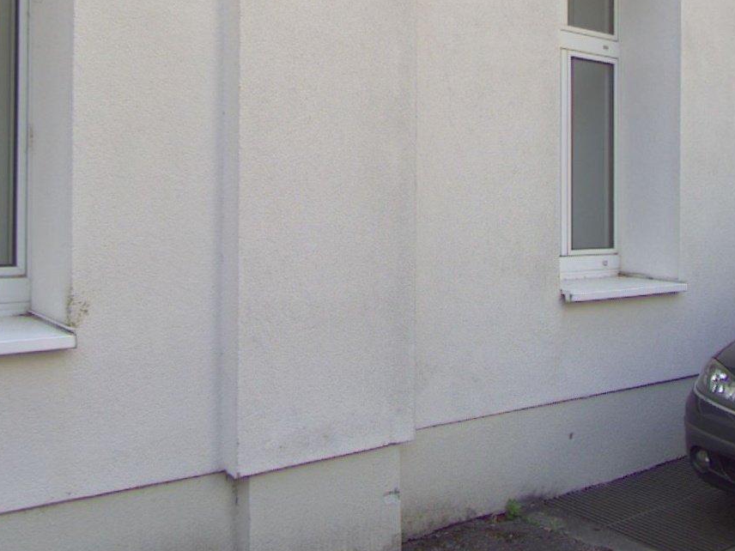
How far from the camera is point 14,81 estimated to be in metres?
2.96

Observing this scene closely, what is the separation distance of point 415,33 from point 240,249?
52.2 inches

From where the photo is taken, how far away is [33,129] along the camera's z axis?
2839 millimetres

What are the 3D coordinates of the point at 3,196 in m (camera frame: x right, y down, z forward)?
(-1.33, -0.28, 2.98)

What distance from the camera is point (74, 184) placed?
274 cm

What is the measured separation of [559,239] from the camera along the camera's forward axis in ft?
17.2

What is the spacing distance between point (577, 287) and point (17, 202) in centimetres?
326

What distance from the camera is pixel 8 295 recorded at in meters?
3.02

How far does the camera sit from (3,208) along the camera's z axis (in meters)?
2.99

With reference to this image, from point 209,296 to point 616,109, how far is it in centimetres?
330

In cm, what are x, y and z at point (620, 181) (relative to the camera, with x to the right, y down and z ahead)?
(157, -57, 542)

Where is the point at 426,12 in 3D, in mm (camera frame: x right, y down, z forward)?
(266, -1143, 3781)

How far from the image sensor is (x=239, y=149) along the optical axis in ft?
9.91

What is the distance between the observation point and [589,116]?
5.69 m

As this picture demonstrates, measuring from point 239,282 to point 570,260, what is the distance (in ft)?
9.01

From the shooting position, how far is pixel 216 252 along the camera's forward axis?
3.12 m
